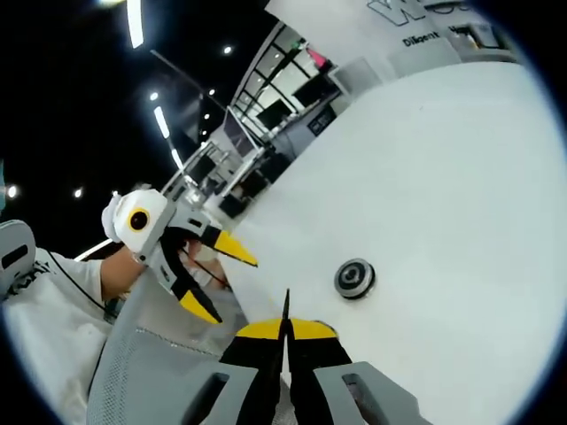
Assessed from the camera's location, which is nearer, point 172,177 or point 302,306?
point 302,306

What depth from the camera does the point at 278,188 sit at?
60.1 cm

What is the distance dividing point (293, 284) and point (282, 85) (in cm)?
393.9

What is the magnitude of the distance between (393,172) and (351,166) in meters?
0.12

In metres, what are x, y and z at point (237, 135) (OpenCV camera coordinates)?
(-0.218, -0.410, 0.762)

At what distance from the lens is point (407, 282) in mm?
144

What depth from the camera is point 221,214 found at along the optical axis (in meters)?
3.66

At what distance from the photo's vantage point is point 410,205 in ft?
0.64

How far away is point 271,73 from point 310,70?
0.88 metres

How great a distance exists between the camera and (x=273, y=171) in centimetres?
286.3

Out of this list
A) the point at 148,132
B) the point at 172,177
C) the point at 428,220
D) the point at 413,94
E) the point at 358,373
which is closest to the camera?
the point at 358,373

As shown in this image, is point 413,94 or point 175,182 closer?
point 413,94

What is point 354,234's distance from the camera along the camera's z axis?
23.8 centimetres

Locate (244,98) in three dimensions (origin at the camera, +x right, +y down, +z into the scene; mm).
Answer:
(-975, -3023, 3659)

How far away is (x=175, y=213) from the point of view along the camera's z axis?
0.654 ft

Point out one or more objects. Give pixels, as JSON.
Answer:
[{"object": "ring", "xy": [285, 305]}]

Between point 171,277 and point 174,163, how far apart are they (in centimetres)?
507.6

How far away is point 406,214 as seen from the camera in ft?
0.64
